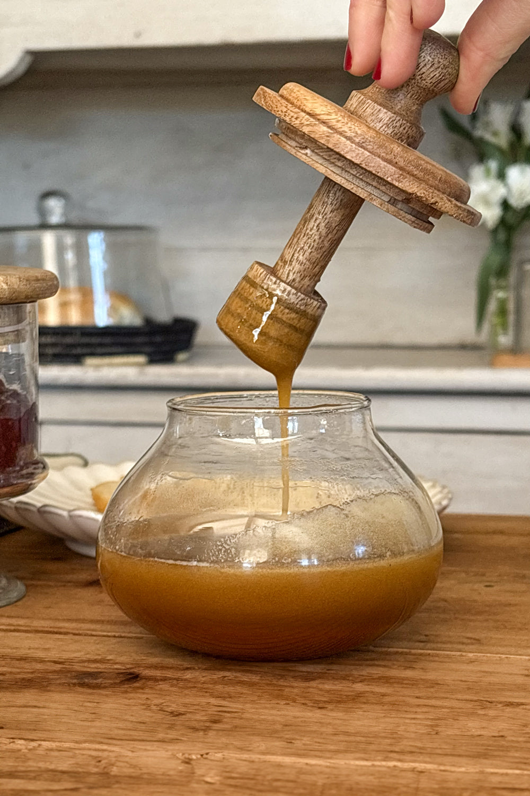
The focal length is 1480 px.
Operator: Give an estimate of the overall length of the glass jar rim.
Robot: around 3.5 in
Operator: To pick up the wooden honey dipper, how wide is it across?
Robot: 4.4 in
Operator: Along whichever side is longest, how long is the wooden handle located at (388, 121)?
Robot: 5.2 in or so.
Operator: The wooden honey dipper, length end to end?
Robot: 6.5 in end to end.
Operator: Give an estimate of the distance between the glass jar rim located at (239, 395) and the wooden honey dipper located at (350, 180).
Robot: Close to 4.6 in.
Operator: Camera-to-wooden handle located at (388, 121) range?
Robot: I'd say 25.9 in.
